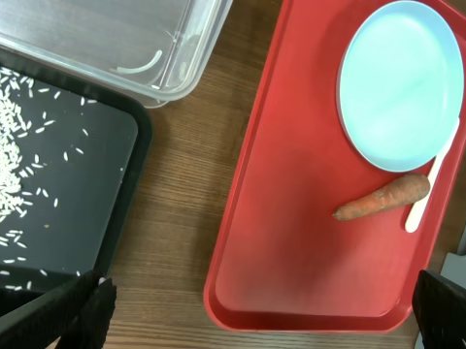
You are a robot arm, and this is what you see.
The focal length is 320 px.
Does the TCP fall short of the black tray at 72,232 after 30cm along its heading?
no

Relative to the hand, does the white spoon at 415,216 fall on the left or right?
Right!

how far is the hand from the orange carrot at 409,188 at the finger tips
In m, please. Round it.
Close to 0.31m.

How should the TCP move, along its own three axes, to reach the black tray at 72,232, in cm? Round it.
The gripper should go 16cm left, 8cm down and 14cm forward.

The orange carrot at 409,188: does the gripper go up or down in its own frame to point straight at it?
It's down.

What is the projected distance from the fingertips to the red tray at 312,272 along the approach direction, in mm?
205mm or so.

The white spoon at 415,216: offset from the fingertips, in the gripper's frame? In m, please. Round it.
Move 0.19m right, 0.15m down and 0.27m forward.

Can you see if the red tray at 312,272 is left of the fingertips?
no

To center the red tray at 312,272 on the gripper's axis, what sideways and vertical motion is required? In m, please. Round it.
The alignment correction needed for the red tray at 312,272 in the end effector's frame is 0.06m right and 0.19m down.

